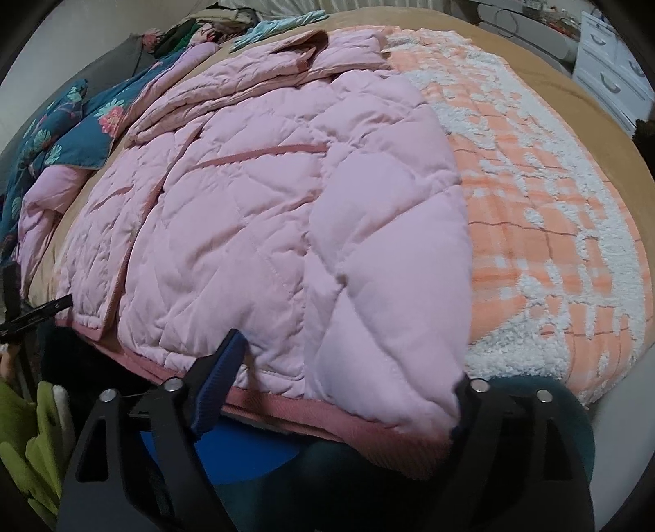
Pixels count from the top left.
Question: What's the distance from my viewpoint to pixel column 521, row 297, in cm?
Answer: around 11.7 centimeters

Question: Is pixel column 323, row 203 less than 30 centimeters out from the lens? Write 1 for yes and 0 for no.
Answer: 1

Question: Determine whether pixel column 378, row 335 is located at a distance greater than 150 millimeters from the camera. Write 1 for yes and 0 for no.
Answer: 0

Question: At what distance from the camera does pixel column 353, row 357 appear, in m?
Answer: around 0.093 meters

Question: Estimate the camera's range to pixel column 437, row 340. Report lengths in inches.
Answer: around 3.3 inches

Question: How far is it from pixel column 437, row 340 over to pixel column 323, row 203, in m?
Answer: around 0.096 meters

